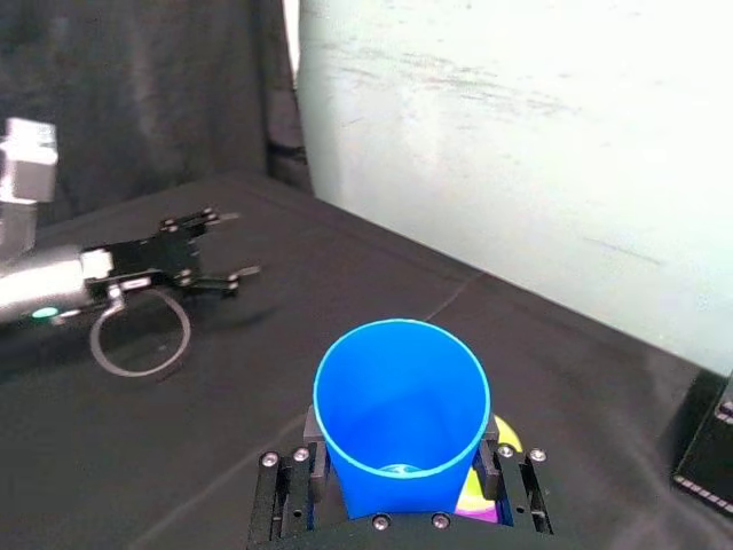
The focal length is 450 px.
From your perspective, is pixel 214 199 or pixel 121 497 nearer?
pixel 121 497

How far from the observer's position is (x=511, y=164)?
2.584 feet

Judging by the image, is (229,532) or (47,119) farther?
(47,119)

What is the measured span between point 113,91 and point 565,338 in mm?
755

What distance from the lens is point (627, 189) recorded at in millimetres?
665

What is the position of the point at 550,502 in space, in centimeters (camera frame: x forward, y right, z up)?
(14.1, 5.6, -6.9)

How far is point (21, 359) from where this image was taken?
0.47 metres

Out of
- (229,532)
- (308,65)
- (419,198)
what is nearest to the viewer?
(229,532)

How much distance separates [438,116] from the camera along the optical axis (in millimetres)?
860

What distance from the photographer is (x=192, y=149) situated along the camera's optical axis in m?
0.84

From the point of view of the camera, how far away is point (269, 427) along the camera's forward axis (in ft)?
1.30

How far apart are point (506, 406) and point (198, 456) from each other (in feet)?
0.89

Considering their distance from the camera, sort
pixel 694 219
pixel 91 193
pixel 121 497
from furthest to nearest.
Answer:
pixel 91 193 > pixel 694 219 > pixel 121 497

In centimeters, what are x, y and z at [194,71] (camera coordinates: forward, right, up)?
(77.2, -30.5, 36.4)

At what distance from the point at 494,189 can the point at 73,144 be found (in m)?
0.71

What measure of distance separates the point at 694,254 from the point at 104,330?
777 mm

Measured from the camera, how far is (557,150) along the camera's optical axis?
71.9 centimetres

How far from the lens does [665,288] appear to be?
2.240 ft

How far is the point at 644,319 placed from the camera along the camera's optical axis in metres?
0.73

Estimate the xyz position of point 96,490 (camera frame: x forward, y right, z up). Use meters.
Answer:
(0.350, -0.215, -0.163)

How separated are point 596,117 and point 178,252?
0.60 meters

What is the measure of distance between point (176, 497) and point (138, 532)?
0.106 feet

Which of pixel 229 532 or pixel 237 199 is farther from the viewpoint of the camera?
pixel 237 199
